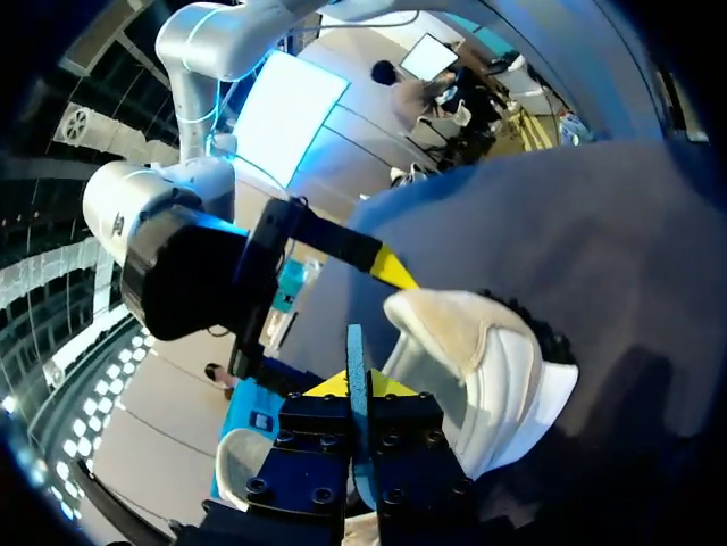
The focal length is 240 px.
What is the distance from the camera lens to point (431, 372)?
13.9cm

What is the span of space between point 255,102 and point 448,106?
1.481 metres

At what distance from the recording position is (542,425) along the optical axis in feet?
0.290

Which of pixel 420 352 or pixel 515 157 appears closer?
pixel 420 352

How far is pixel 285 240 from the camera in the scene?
0.141 m

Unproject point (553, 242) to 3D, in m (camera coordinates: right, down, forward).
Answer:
(0.163, -0.031, 0.155)

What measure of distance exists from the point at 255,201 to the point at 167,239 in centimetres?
228.3

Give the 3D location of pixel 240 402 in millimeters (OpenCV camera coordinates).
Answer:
(-287, 291, 462)

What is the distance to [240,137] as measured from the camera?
1.489 metres

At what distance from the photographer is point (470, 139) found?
1.689 meters

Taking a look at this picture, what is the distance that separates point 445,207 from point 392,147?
1748 mm

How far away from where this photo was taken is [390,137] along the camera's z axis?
172.1cm

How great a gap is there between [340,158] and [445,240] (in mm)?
1826

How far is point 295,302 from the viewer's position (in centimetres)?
170.0

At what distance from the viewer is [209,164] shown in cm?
23.8

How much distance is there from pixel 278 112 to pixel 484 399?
6.371 feet

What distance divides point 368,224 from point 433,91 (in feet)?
5.197

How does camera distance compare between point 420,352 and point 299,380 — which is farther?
point 299,380

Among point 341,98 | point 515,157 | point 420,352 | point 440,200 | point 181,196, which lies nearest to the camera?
point 420,352

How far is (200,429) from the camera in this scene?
4.896 feet

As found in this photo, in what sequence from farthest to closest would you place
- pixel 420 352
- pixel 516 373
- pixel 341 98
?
pixel 341 98
pixel 420 352
pixel 516 373

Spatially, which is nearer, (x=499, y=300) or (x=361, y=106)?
(x=499, y=300)

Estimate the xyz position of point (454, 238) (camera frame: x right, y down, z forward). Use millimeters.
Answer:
(121, -52, 291)
